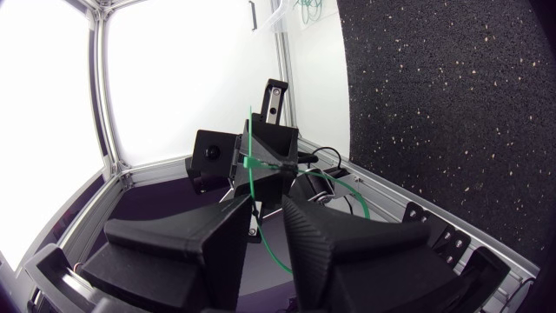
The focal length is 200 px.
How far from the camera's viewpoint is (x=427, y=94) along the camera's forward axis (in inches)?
9.69

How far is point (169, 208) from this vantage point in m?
2.218

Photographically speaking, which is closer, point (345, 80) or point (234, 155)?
point (234, 155)

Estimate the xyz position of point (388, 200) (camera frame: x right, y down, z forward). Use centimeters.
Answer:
(25.4, 11.5, 35.7)

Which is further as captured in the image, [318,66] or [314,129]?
[314,129]

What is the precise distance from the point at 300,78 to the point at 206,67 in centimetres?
35.7

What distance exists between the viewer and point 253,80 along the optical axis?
0.750 meters

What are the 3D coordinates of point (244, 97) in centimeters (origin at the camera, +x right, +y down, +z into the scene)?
(-9.9, -19.2, 75.7)

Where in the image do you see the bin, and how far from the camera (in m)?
[300,11], 0.558 m

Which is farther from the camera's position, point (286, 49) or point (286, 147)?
point (286, 49)

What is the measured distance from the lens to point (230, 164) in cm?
20.1

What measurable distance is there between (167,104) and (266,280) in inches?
49.72

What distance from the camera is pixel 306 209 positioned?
2.96 inches

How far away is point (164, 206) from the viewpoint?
2.234 m

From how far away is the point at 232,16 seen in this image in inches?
25.73

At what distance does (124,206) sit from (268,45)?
9.089 feet

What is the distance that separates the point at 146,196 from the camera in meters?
2.419

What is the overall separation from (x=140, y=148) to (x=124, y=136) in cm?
8.5
